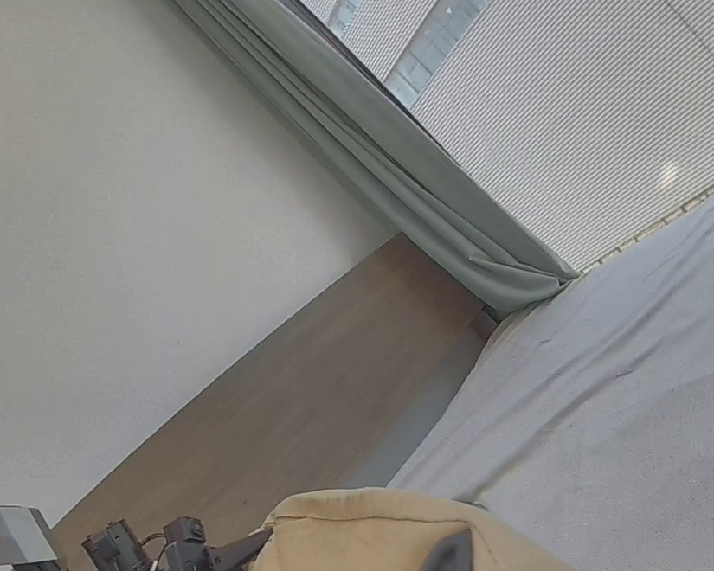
For pixel (86,515) and pixel (164,150), whose distance to the camera is larger? -> Pixel (164,150)
What distance separates pixel (164,150) from pixel (470,310)? (Unit: feet) No need to be exact. -> 4 ft
How far does the camera sit from pixel (275,356)? (Unit: feet) No need to be exact. -> 4 ft
depth of pixel (307,92)
(Unit: feet) No need to be exact. -> 5 ft
What's the spatial distance between pixel (86,515) and pixel (711,332)? (Unit: feet) No need to be exact. -> 4 ft
What's the camera depth reading for pixel (470,310)? (Unit: feet) No need to be exact. -> 5 ft
What distance is pixel (318,307) from the camera at? (Unit: feet) No need to be exact. -> 4 ft
